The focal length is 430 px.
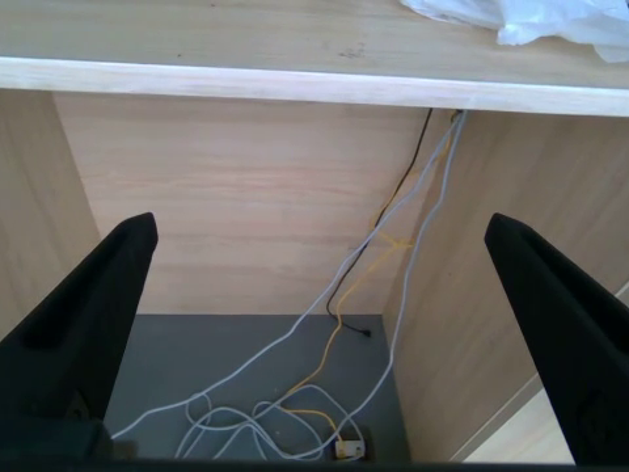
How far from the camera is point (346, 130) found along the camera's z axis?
0.826 metres

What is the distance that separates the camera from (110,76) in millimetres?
251

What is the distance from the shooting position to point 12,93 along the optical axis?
619mm

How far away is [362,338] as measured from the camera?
118.4 cm

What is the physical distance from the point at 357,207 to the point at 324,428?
0.538 m

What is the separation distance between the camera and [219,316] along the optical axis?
1190 mm

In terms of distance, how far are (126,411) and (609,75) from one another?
3.611ft

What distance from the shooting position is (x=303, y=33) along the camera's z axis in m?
0.298

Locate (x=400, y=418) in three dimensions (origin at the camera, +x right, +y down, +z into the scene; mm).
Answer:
(212, 458, 1069)

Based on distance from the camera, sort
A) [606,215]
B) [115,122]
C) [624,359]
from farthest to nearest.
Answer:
[115,122] > [606,215] > [624,359]

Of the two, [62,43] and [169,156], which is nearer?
[62,43]

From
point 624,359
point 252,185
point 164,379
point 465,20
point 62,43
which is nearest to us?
point 624,359

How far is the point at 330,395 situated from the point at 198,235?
51.9 cm

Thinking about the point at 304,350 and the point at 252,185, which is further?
the point at 304,350

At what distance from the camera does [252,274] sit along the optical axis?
1.102 metres

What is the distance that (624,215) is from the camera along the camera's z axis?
479 millimetres

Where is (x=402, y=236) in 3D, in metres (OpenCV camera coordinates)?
(0.207, 0.005, 1.028)

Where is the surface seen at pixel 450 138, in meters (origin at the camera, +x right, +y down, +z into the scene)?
(0.252, -0.181, 0.819)

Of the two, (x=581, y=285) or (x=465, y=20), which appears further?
(x=465, y=20)

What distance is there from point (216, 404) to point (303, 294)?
1.168 feet

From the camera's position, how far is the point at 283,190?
91.7 centimetres

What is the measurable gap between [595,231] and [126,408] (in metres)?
1.019
